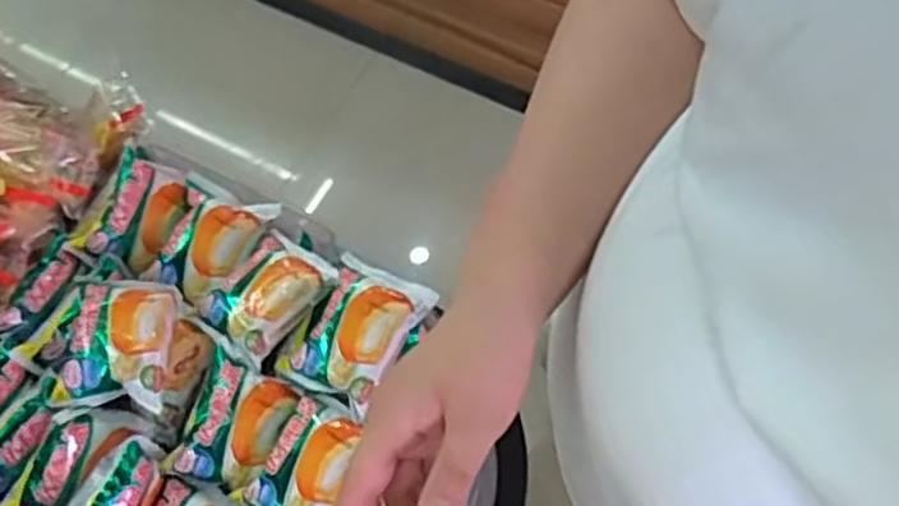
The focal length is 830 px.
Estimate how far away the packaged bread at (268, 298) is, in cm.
61.8
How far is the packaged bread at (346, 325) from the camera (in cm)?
59.3
